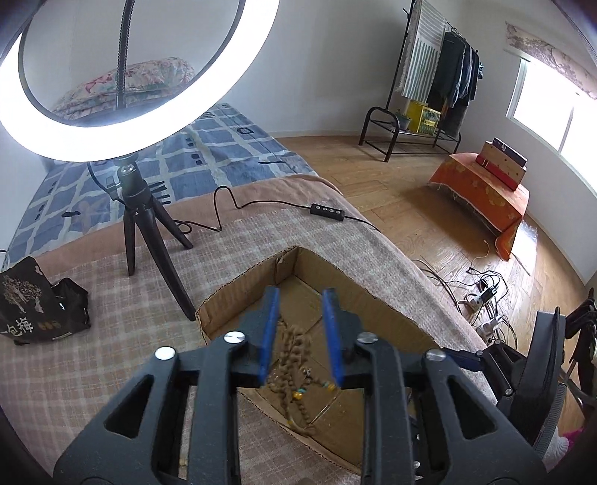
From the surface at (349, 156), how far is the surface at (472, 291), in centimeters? 121.7 centimeters
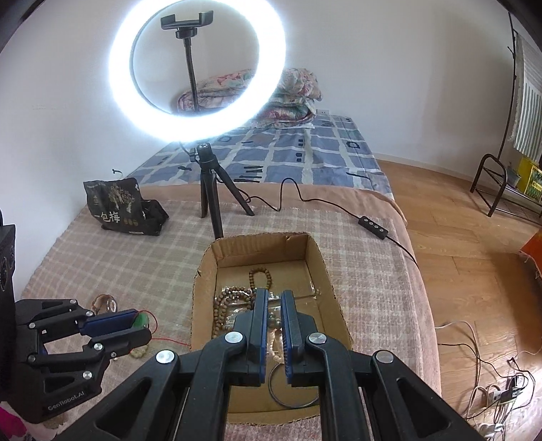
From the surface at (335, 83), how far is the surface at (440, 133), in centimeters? 90.5 centimeters
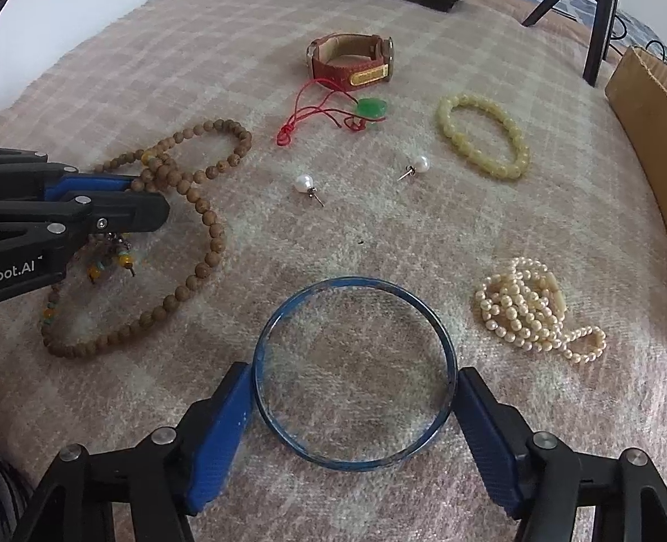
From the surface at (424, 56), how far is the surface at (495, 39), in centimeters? 10.7 centimeters
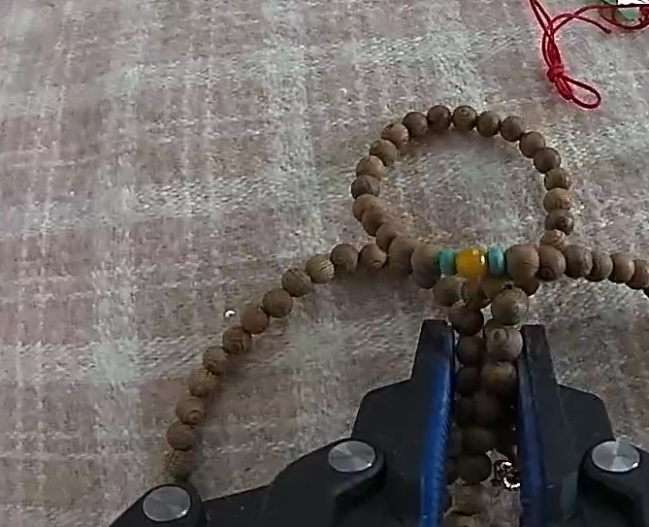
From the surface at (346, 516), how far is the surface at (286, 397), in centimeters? 5.7 centimeters
